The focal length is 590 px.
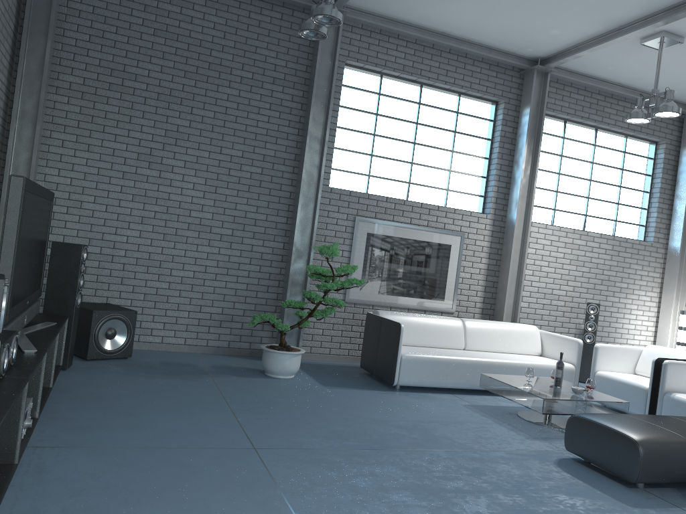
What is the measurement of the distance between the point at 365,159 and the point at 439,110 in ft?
3.97

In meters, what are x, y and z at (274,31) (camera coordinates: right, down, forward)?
(-0.76, -2.49, 6.55)

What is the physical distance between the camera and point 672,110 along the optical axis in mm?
6088

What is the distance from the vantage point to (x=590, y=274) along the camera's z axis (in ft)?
27.0

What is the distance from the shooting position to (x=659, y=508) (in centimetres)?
345

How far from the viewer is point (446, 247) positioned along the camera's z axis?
739 centimetres

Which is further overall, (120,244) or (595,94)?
(595,94)

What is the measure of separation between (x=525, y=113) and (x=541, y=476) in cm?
501

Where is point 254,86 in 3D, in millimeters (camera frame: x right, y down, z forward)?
(-970, -1871, 6495)

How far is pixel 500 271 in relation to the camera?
298 inches

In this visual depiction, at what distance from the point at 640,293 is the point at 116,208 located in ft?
23.4

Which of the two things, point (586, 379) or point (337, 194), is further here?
point (586, 379)

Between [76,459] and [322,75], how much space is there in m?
4.76

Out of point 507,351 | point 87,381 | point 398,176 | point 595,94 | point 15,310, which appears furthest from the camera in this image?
point 595,94

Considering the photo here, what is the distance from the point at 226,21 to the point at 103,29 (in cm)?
125

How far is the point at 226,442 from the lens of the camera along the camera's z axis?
11.9ft

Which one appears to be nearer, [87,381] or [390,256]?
[87,381]

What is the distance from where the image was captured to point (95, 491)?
273 centimetres

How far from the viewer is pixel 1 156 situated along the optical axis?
18.4ft

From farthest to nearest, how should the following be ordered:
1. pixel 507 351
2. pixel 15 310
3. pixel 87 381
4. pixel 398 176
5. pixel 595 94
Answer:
1. pixel 595 94
2. pixel 398 176
3. pixel 507 351
4. pixel 87 381
5. pixel 15 310

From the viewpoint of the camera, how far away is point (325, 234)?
22.5 ft

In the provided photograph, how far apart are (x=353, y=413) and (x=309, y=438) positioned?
839 millimetres

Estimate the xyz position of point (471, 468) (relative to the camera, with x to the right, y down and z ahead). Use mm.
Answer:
(805, 1330, 3728)
